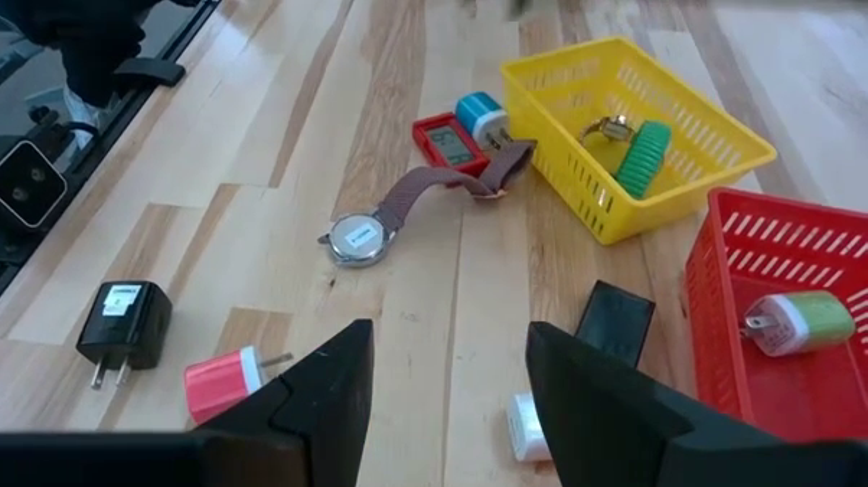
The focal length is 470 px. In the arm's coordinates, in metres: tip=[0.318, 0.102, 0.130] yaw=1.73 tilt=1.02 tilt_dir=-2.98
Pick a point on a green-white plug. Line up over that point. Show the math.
Green-white plug: pixel (796, 319)
Going straight down, the gripper lands at: (427, 484)
Error right in the image ~ 0.192 m
Error up in the image ~ 0.073 m
Image right, in the arm's axes = (cos(yaw), sin(yaw)) = (cos(1.73), sin(1.73)) = (-0.159, 0.987)
Image up, in the arm's axes = (-sin(yaw), cos(yaw)) = (-0.987, -0.159)
Move = error right * image right + error up * image up = 0.192 * (-0.159, 0.987) + 0.073 * (-0.987, -0.159) = (-0.103, 0.178) m
Goal = tip + move = (0.318, 0.102) + (-0.103, 0.178) = (0.215, 0.280) m
Length of the move = sqrt((-0.103)**2 + 0.178**2) = 0.206 m
Already lined up (within 0.02 m)? 0.206 >= 0.02, so no
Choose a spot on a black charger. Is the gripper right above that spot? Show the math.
Black charger: pixel (123, 323)
Going straight down, the gripper lands at: (427, 484)
Error right in the image ~ -0.154 m
Error up in the image ~ 0.067 m
Image right, in the arm's axes = (cos(yaw), sin(yaw)) = (cos(1.73), sin(1.73)) = (-0.159, 0.987)
Image up, in the arm's axes = (-sin(yaw), cos(yaw)) = (-0.987, -0.159)
Move = error right * image right + error up * image up = -0.154 * (-0.159, 0.987) + 0.067 * (-0.987, -0.159) = (-0.042, -0.163) m
Goal = tip + move = (0.318, 0.102) + (-0.042, -0.163) = (0.276, -0.061) m
Length of the move = sqrt((-0.042)**2 + (-0.163)**2) = 0.168 m
Lined up (within 0.02 m)? 0.168 >= 0.02, so no
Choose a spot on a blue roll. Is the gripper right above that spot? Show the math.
Blue roll: pixel (479, 115)
Going straight down, the gripper lands at: (427, 484)
Error right in the image ~ 0.042 m
Error up in the image ~ 0.244 m
Image right, in the arm's axes = (cos(yaw), sin(yaw)) = (cos(1.73), sin(1.73)) = (-0.159, 0.987)
Image up, in the arm's axes = (-sin(yaw), cos(yaw)) = (-0.987, -0.159)
Move = error right * image right + error up * image up = 0.042 * (-0.159, 0.987) + 0.244 * (-0.987, -0.159) = (-0.248, 0.003) m
Goal = tip + move = (0.318, 0.102) + (-0.248, 0.003) = (0.070, 0.105) m
Length of the move = sqrt((-0.248)**2 + 0.003**2) = 0.248 m
Lined up (within 0.02 m)? 0.248 >= 0.02, so no
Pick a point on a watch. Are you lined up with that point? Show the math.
Watch: pixel (356, 238)
Going straight down, the gripper lands at: (427, 484)
Error right in the image ~ -0.042 m
Error up in the image ~ 0.141 m
Image right, in the arm's axes = (cos(yaw), sin(yaw)) = (cos(1.73), sin(1.73)) = (-0.159, 0.987)
Image up, in the arm's axes = (-sin(yaw), cos(yaw)) = (-0.987, -0.159)
Move = error right * image right + error up * image up = -0.042 * (-0.159, 0.987) + 0.141 * (-0.987, -0.159) = (-0.132, -0.064) m
Goal = tip + move = (0.318, 0.102) + (-0.132, -0.064) = (0.186, 0.038) m
Length of the move = sqrt((-0.132)**2 + (-0.064)**2) = 0.147 m
Lined up (within 0.02 m)? 0.147 >= 0.02, so no
